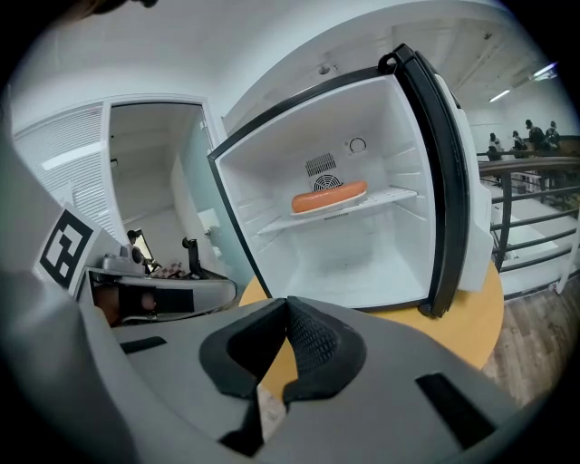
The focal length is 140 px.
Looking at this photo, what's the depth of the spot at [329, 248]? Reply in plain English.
It's about 46.0 cm away.

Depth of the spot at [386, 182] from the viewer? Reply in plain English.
Somewhere near 32.8 cm.

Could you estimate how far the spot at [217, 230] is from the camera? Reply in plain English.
Close to 158.5 cm.

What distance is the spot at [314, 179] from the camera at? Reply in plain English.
It's about 40.9 cm away.

